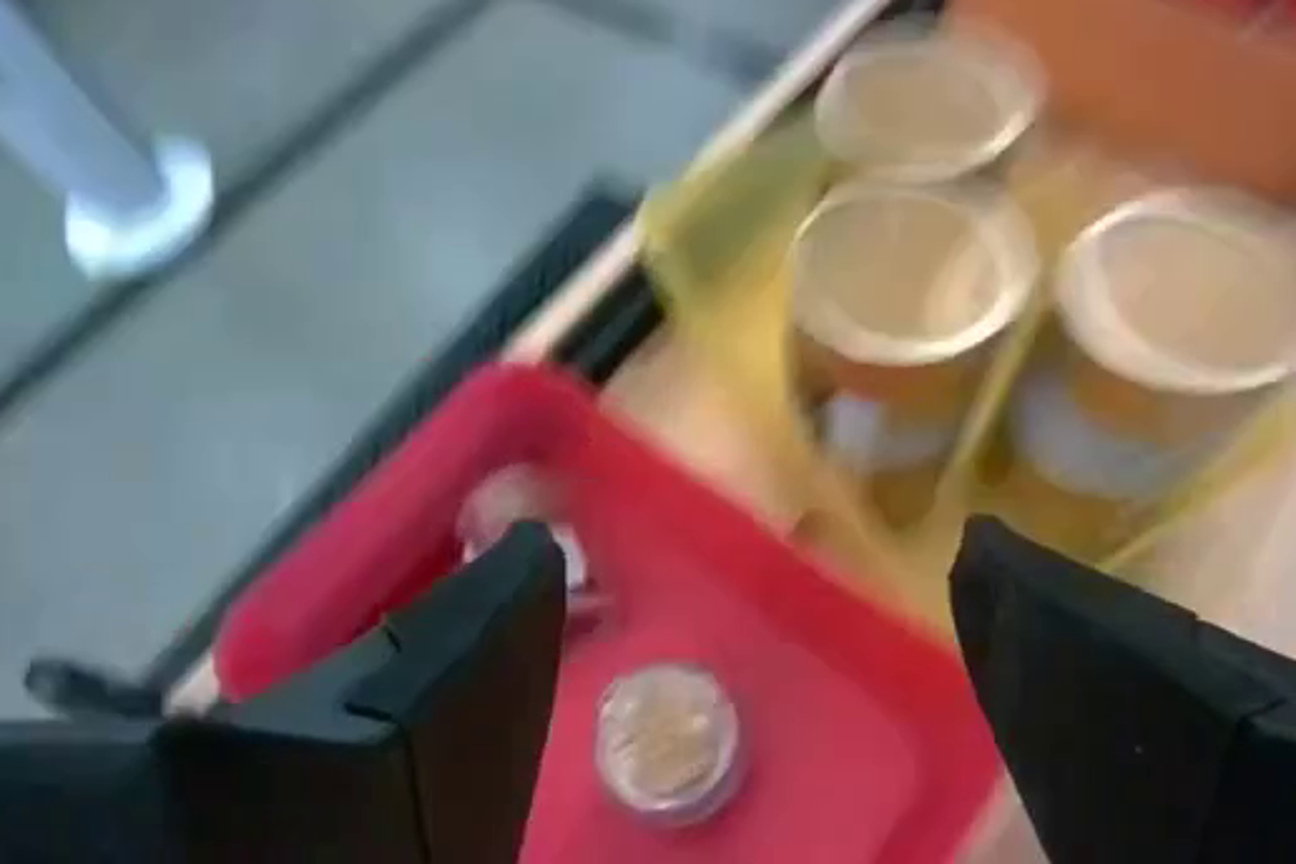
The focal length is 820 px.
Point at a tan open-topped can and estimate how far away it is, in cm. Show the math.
Position in the image: (910, 257)
Edges: (825, 452), (946, 195)
Span in the image = √((946 - 825)² + (452 - 195)²) = 284 px
Real span ≈ 7.9 cm
Depth = focal length × real span / span in the image = 820 × 7.9 / 284 = 22.8 cm
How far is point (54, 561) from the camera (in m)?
1.29
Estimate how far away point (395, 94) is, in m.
1.76
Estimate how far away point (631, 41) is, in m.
1.77
